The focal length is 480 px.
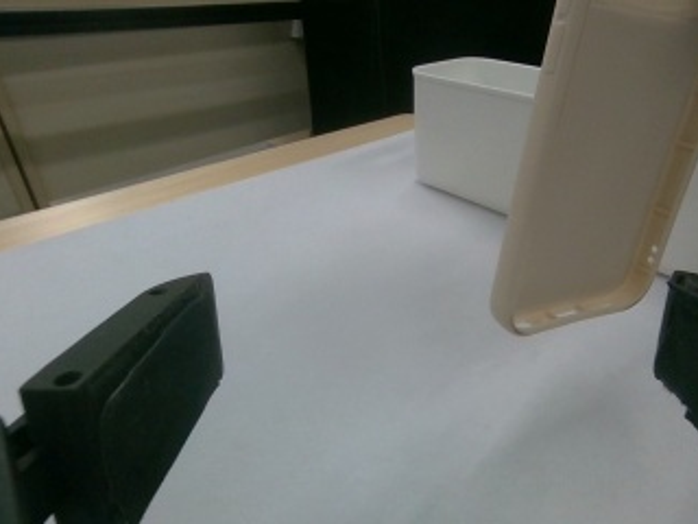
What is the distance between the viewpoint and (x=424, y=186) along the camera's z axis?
1.332 ft

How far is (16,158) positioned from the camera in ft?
4.147

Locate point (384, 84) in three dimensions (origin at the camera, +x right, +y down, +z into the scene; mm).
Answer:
(109, -527, 1398)

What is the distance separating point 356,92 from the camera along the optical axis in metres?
1.386

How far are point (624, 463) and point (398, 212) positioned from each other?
0.756 feet

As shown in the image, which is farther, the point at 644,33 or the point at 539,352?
the point at 539,352

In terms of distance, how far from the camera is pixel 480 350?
0.792 feet

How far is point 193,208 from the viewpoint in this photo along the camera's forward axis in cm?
37.2

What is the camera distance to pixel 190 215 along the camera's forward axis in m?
0.363

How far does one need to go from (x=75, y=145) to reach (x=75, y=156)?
0.099 ft

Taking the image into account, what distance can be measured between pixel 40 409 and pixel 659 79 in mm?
199

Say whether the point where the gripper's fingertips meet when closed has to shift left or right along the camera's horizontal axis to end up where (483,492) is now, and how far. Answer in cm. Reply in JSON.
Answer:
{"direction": "right", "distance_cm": 3.2}

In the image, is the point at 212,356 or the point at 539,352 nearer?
the point at 212,356

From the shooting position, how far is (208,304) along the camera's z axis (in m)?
0.091

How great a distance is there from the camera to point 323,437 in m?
0.200

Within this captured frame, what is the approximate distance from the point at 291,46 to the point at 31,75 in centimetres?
78.8

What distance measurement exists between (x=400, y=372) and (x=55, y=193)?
1.421 m

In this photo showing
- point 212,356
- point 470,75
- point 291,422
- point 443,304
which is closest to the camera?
point 212,356

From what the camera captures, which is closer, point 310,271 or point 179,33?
point 310,271

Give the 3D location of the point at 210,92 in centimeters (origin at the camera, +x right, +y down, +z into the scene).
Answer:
(-43.6, -53.7, 154.3)

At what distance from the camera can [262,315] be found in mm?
267

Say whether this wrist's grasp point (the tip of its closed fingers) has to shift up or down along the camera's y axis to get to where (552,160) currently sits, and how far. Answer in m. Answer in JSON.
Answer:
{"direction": "up", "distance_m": 0.042}

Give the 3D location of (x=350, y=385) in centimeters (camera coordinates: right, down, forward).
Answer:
(0.1, 5.8, 22.4)

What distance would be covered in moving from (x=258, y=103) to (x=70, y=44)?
1.900 feet

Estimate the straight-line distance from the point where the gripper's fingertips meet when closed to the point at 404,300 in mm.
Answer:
166

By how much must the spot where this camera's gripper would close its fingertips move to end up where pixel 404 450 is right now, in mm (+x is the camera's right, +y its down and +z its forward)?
(4, 70, 81)

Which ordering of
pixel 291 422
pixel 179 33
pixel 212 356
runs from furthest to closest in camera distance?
pixel 179 33
pixel 291 422
pixel 212 356
